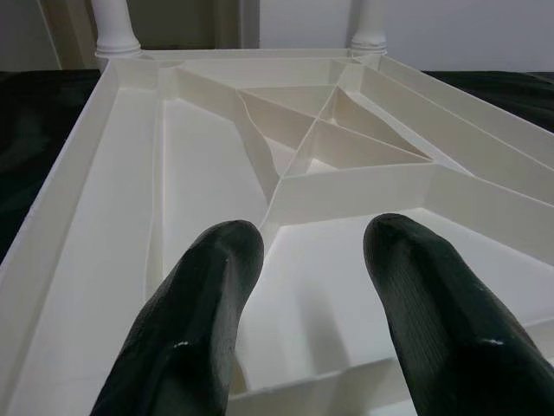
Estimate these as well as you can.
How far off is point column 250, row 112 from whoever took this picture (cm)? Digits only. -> 29.9
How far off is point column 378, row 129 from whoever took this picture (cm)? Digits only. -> 29.0
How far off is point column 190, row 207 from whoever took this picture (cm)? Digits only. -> 21.2
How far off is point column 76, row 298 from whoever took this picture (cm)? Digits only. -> 15.1
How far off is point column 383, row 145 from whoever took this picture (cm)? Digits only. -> 24.1
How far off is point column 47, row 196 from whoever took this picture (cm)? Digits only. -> 16.4
